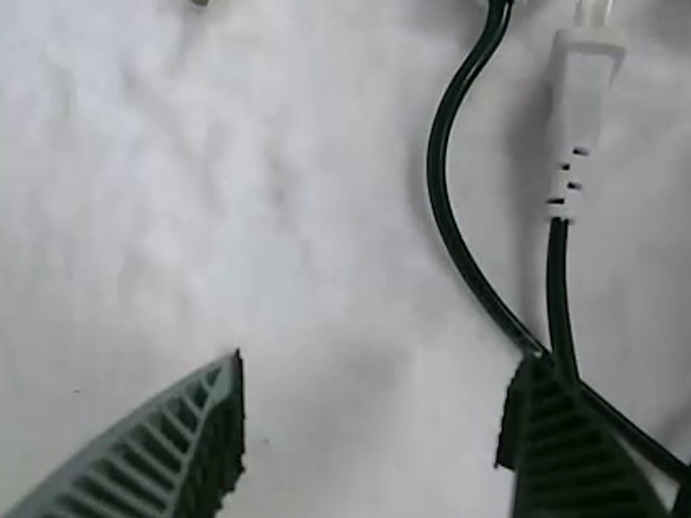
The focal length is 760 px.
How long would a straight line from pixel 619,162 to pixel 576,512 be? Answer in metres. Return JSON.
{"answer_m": 0.076}
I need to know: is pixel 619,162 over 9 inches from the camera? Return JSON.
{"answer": false}
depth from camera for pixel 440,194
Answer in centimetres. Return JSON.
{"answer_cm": 15.2}
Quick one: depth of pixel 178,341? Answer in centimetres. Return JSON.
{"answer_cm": 15.9}
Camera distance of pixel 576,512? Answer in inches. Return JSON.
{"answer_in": 3.9}
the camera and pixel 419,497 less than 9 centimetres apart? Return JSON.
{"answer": false}
